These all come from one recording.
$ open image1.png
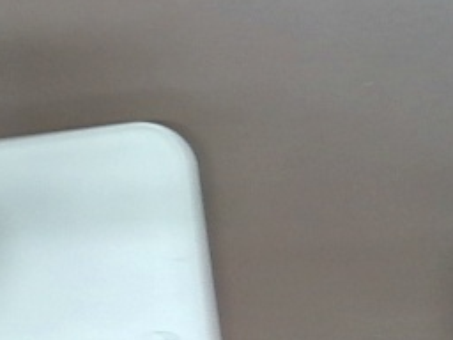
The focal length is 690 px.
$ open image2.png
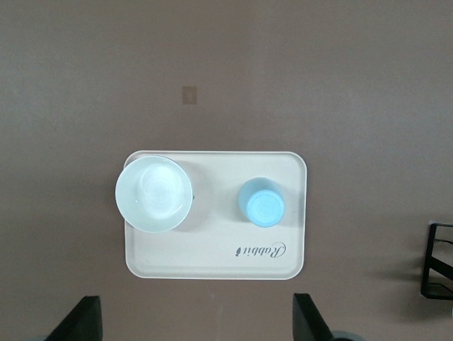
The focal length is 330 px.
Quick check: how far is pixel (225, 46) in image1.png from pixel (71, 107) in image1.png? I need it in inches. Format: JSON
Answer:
{"result_in": 4.3}
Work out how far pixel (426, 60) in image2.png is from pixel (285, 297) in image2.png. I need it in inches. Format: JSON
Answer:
{"result_in": 18.3}
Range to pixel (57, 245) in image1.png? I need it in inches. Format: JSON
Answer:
{"result_in": 18.6}
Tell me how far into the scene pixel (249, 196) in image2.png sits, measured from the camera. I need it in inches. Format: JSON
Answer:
{"result_in": 18.8}
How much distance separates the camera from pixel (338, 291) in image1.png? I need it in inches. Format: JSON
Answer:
{"result_in": 19.7}
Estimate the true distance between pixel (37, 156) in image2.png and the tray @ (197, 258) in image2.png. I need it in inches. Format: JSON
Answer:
{"result_in": 12.8}
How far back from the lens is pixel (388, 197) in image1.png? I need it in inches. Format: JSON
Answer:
{"result_in": 19.1}
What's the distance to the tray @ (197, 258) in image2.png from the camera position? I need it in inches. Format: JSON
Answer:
{"result_in": 22.1}
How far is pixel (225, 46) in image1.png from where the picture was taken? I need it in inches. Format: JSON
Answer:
{"result_in": 17.6}
